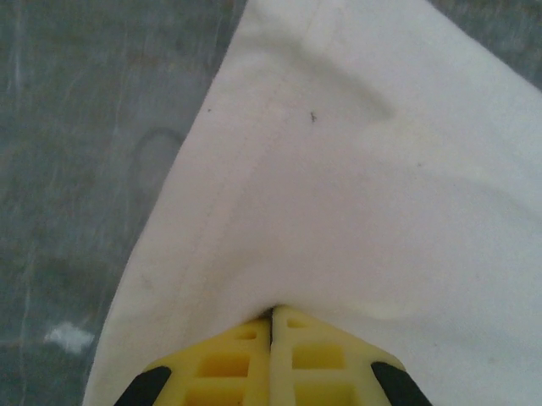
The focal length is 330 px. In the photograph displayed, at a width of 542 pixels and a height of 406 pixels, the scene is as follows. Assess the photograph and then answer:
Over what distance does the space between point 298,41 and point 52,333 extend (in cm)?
10.5

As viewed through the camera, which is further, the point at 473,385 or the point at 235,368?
the point at 473,385

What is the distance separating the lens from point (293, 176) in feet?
0.30

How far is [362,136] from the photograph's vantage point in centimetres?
9.2

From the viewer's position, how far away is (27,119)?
0.09 meters

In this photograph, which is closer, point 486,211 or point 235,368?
point 235,368

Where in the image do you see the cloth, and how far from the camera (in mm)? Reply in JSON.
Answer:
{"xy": [356, 194], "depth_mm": 92}

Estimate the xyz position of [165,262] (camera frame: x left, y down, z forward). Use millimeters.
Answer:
(27, 16, 89)

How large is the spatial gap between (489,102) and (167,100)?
0.09 metres

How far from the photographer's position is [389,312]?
3.71 inches

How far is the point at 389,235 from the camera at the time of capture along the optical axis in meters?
0.09

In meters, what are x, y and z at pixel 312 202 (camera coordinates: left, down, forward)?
(-0.013, 0.000, 0.091)

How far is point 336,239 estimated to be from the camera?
0.09 metres

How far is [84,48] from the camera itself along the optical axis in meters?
0.09

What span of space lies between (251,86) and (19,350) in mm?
97

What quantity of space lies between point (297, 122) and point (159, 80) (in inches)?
1.53

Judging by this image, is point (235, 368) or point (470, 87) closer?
point (235, 368)

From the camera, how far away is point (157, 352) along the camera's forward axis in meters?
0.09
